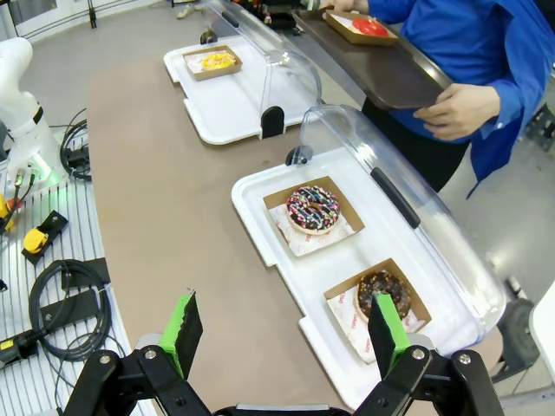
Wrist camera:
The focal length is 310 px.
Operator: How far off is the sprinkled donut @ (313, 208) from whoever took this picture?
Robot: About 53.9 centimeters.
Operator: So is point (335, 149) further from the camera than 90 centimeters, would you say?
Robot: No.
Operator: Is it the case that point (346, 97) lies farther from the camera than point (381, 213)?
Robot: Yes.
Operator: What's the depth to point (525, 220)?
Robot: About 186.0 centimeters.
